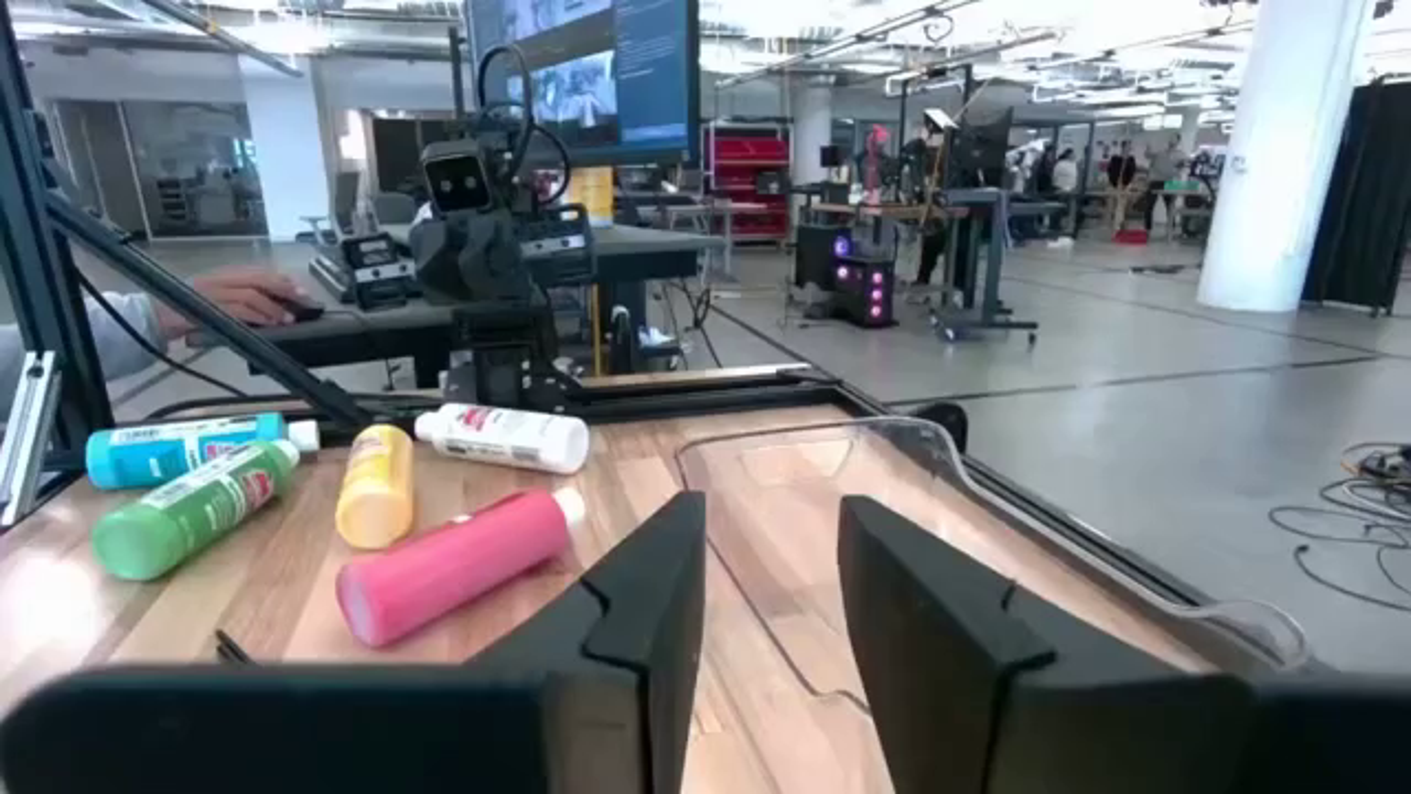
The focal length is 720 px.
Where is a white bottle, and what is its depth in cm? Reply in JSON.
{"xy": [503, 433], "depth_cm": 62.3}
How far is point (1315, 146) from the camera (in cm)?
474.9
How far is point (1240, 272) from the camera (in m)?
5.13
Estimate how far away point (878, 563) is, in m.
0.09
